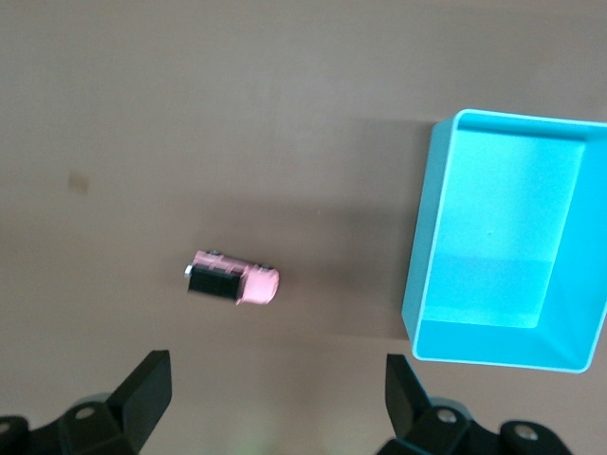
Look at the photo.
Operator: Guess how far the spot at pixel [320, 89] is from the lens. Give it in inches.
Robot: 19.7 in
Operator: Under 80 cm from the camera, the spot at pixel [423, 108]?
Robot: yes
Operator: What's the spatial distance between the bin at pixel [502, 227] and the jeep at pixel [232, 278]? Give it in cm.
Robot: 39.8 cm
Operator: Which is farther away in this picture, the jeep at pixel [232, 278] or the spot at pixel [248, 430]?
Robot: the spot at pixel [248, 430]
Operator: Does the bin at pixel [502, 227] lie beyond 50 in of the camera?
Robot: no
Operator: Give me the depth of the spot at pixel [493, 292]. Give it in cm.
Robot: 56.5 cm
